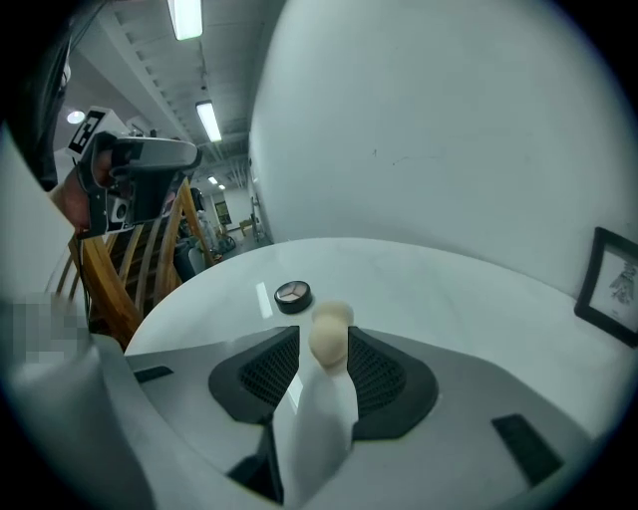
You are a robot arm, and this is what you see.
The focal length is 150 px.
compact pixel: (292,295)
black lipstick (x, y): not in view
